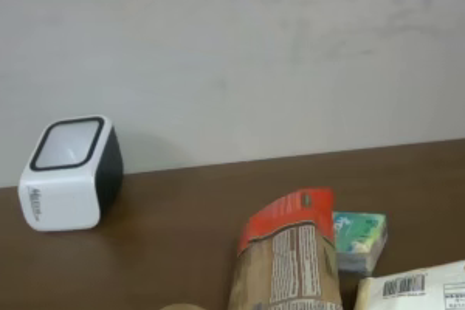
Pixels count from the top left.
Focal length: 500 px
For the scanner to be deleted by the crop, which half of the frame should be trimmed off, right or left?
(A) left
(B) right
(A)
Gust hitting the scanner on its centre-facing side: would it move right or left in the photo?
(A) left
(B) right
(A)
